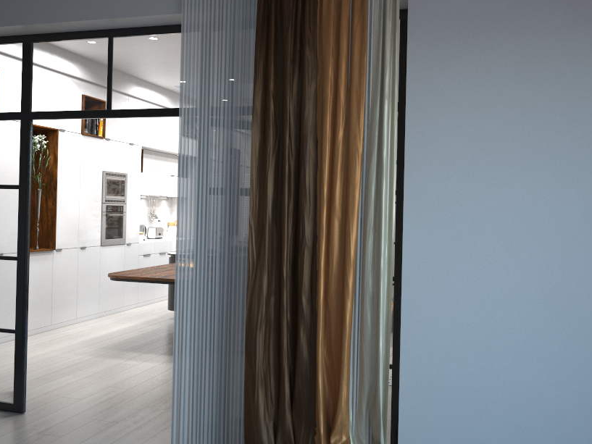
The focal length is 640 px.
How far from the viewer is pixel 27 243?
4.56m

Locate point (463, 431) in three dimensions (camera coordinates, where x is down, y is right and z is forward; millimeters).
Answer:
(1136, 908, 3516)

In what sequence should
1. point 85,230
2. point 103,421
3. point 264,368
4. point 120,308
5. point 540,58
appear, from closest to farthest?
point 540,58, point 264,368, point 103,421, point 85,230, point 120,308

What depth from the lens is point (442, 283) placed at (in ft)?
11.6

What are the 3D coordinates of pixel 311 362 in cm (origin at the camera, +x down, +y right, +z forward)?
(79, 9, 364)

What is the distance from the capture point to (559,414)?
133 inches

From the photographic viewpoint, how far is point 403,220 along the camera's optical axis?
11.8 feet

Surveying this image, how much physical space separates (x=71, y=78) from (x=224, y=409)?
8.15ft

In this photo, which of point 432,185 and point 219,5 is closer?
point 432,185

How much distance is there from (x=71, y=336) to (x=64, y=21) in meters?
4.19

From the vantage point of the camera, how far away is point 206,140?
3884 millimetres

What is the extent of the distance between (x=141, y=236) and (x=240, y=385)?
6.23 m

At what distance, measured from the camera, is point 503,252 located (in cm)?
345

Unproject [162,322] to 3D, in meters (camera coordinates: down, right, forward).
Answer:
(1.30, -1.72, 8.32)

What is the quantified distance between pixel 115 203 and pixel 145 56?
486 centimetres

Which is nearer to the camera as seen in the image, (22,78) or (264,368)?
(264,368)

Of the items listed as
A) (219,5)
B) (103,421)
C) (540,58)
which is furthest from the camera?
(103,421)

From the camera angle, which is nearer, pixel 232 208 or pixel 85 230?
pixel 232 208

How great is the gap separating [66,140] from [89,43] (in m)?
3.64

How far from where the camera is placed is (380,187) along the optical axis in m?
3.56

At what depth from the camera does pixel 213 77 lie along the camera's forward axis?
3.89 m

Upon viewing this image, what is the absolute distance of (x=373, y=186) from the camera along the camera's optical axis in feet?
11.7

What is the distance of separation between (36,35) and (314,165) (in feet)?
7.75
